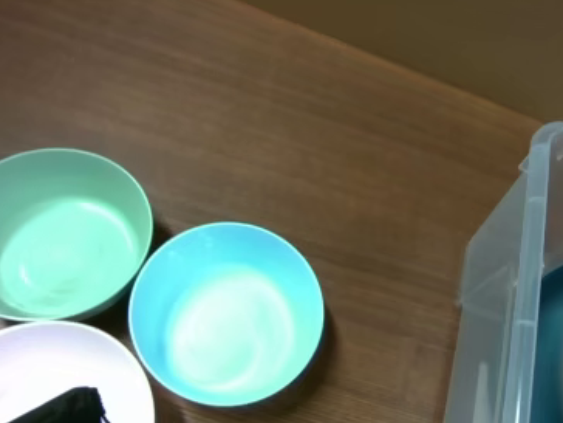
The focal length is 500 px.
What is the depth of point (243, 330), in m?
0.36
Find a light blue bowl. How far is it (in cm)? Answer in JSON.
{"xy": [228, 313], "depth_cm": 36.1}
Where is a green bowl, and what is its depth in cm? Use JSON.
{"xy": [45, 231], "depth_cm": 35.5}
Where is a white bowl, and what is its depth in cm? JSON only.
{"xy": [48, 357], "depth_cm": 30.1}
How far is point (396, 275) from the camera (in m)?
0.41
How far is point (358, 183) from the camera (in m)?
0.44
